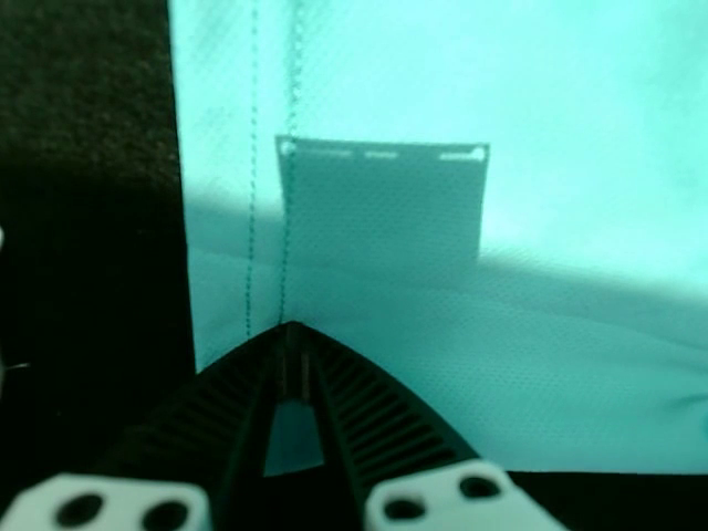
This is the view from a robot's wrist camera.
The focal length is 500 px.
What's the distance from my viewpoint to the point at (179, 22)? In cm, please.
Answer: Its depth is about 10 cm.
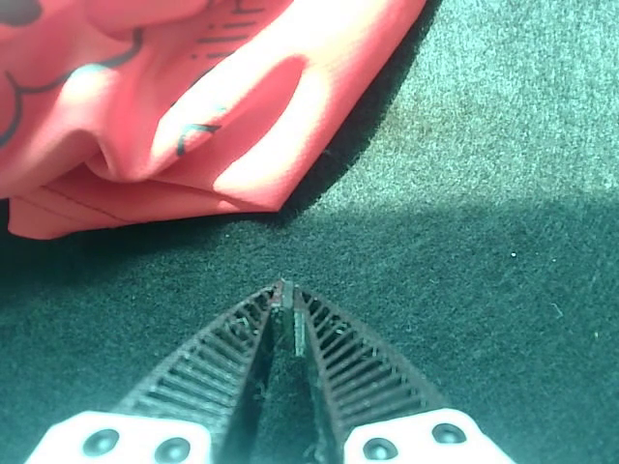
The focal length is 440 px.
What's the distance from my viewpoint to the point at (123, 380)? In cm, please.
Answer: Its depth is about 15 cm.
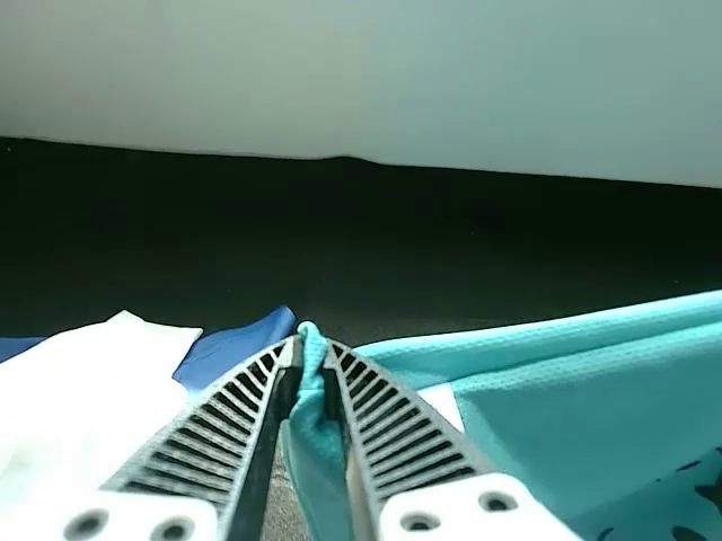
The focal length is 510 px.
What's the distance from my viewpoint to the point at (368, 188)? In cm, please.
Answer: Its depth is about 49 cm.
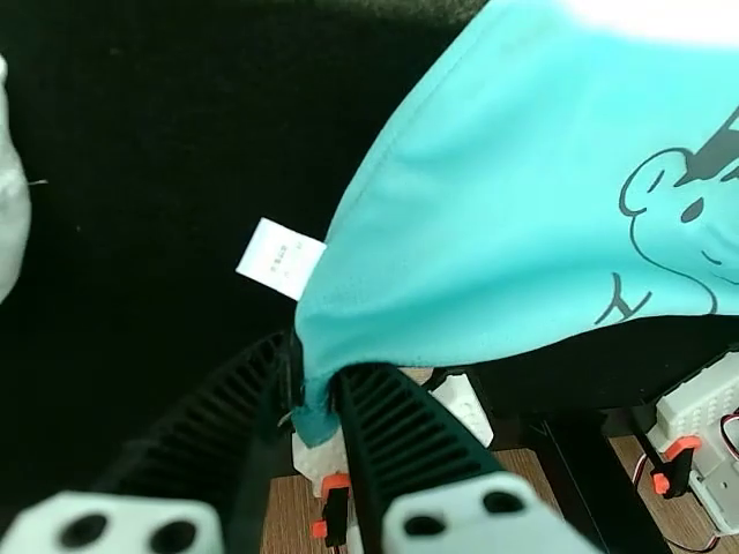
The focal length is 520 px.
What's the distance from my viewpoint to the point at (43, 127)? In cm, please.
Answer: Its depth is about 15 cm.
